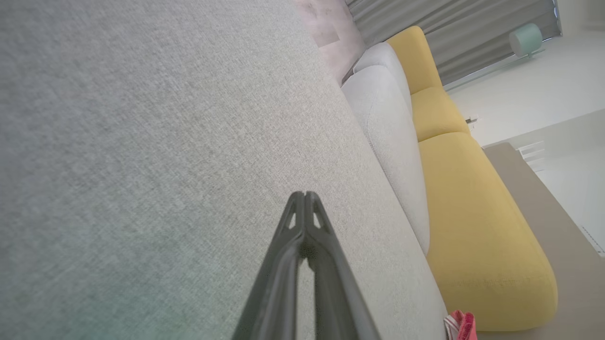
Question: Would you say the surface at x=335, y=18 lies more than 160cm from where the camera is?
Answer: yes

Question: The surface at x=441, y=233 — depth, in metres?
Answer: Somewhere near 0.900m.

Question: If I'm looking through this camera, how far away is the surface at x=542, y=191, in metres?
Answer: About 1.153m from the camera.

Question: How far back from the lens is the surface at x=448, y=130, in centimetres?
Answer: Maybe 156.0cm.

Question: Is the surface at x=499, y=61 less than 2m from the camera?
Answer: no

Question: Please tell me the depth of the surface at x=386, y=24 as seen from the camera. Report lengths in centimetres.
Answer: Estimated at 301.8cm.

